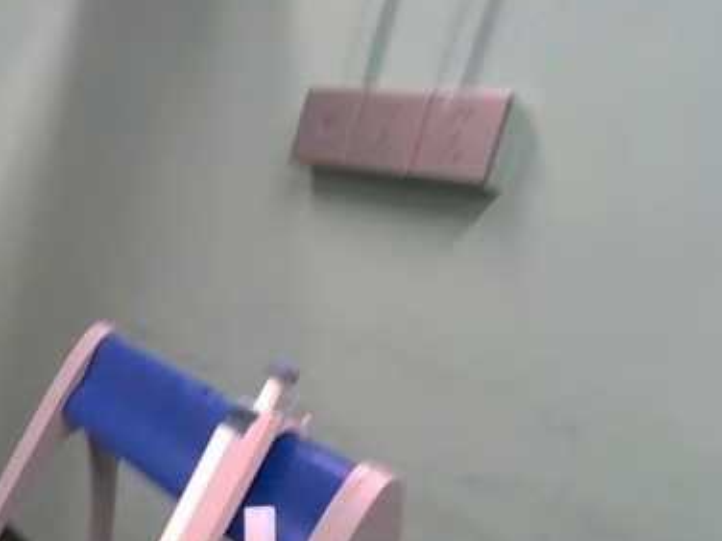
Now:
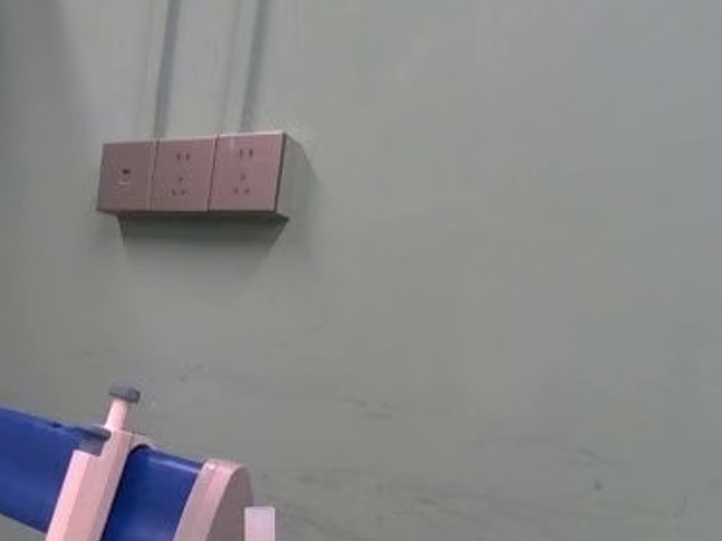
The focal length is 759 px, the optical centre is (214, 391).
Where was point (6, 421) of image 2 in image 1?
[157, 375]
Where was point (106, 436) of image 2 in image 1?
[255, 416]
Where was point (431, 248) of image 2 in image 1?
[666, 248]
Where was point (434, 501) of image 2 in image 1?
[612, 537]
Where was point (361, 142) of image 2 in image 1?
[603, 114]
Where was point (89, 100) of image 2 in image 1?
[300, 39]
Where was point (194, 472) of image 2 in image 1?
[343, 475]
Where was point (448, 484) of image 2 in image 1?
[632, 521]
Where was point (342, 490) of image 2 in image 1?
[505, 501]
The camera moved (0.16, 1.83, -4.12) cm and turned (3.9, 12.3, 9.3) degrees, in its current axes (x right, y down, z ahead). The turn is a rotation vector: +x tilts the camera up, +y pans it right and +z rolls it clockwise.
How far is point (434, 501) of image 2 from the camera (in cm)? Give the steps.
Match in image 1: (612, 537)
Lens distortion: small
With the camera's turn undone = (612, 537) rotated by (-3.9, -12.3, -9.3) degrees = (447, 527)
Disparity in y = 527 - 501 = 26 px
Pixels from centre = 527 - 391 = 136 px
Depth = (focal length · move down - pixels from centre · move ahead) / disparity = (759 · 1.83 - 136 · (-4.12)) / 26 = (1388.97 - (-560.32)) / 26 = 1949.29 / 26 = 75.0 cm
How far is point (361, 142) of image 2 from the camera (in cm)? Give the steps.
Match in image 1: (603, 114)
Lens distortion: small
With the camera's turn undone = (603, 114) rotated by (-3.9, -12.3, -9.3) degrees = (370, 148)
Disparity in x = 370 - 361 = 9 px, too small to triangulate
Depth by eye ≈ 79.4 cm
